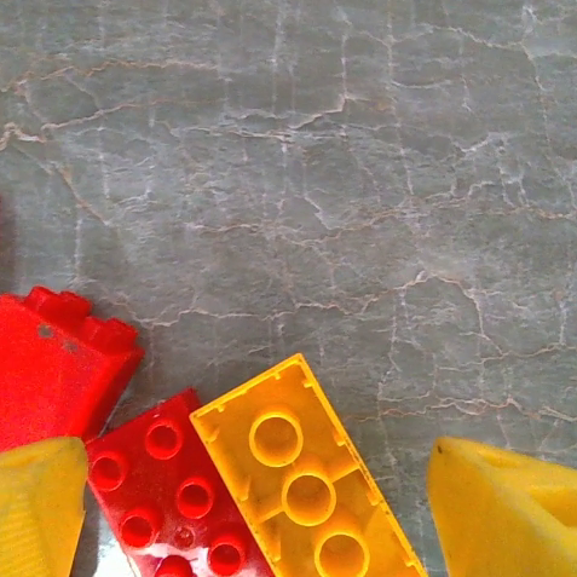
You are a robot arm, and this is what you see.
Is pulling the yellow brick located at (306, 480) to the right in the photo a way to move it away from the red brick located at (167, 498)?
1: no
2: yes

2

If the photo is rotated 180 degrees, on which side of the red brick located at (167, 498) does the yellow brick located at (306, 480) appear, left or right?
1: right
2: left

2

